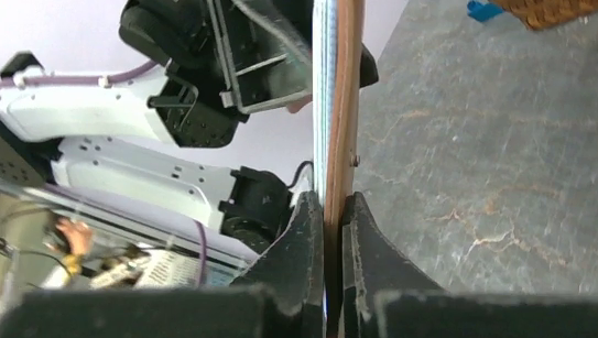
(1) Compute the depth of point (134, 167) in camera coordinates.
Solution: 0.551 meters
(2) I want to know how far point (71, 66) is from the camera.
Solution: 0.799 meters
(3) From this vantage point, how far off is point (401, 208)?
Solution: 0.484 meters
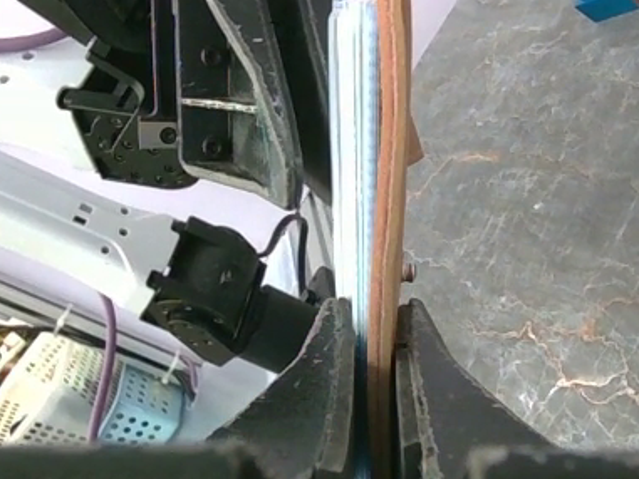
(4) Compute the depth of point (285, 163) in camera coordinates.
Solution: 0.192 meters
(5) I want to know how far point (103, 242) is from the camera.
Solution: 0.519 meters
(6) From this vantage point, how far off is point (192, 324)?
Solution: 0.525 meters
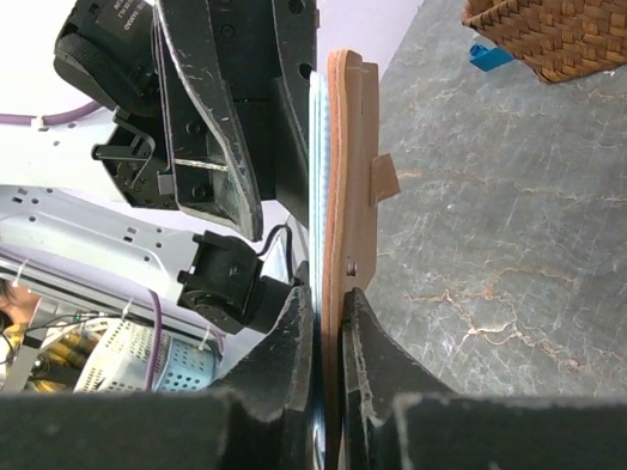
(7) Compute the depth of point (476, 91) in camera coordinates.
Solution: 0.452 meters
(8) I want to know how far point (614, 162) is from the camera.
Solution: 0.275 meters
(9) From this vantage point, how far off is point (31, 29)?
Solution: 0.712 meters
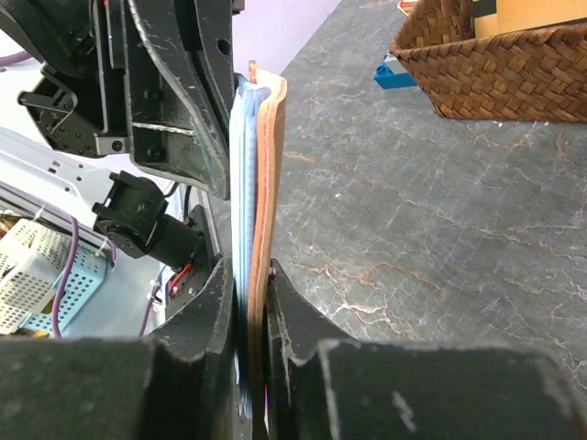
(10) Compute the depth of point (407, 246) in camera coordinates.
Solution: 0.310 meters
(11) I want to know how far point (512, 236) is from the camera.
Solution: 0.259 meters
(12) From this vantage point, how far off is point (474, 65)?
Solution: 0.273 meters
